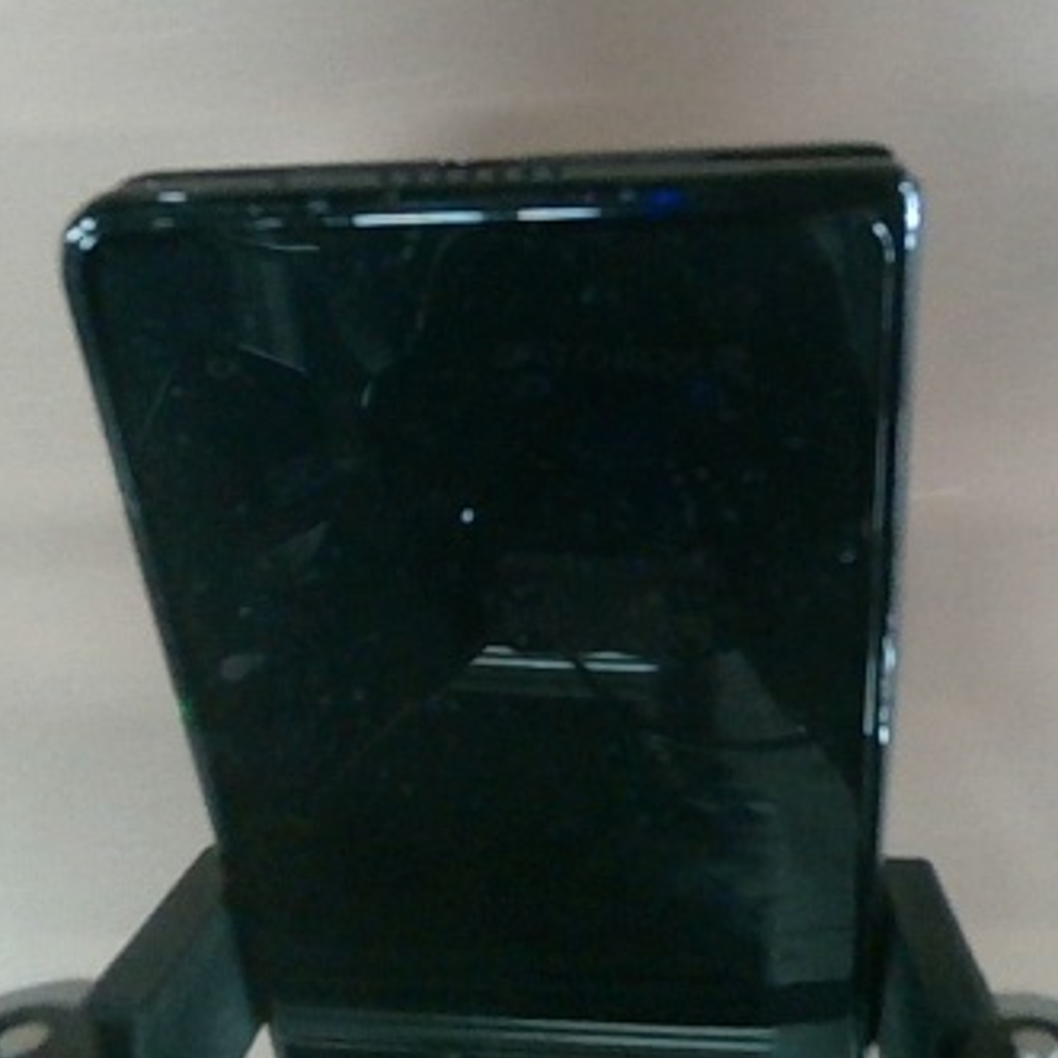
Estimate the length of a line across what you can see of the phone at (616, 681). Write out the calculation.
Real size ≈ 7.2 cm
Opposite edges: (176, 691), (889, 675)
Size in the image = √((889 − 176)² + (691 − 675)²) = 713 px
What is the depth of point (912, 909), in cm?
13.5
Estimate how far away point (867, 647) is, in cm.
12.0
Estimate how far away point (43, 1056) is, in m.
0.108
